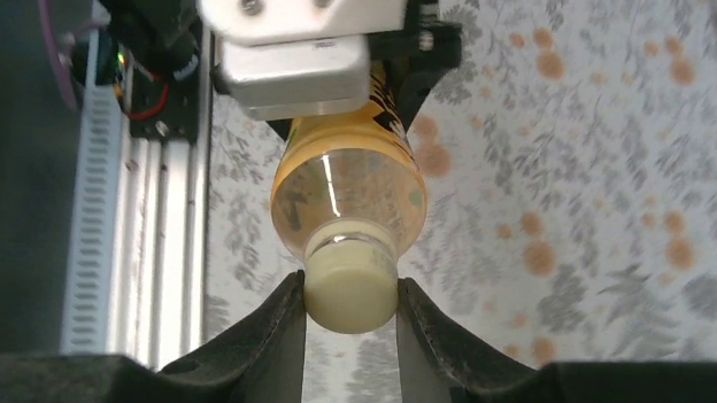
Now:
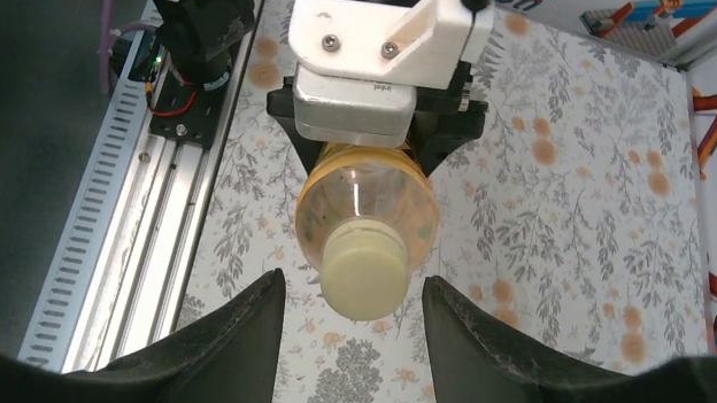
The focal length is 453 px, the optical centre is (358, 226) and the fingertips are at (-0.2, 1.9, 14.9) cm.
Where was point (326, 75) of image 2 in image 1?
[255, 45]
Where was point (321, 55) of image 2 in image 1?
[242, 22]
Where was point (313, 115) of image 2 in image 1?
[253, 96]
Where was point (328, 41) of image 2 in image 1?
[245, 3]
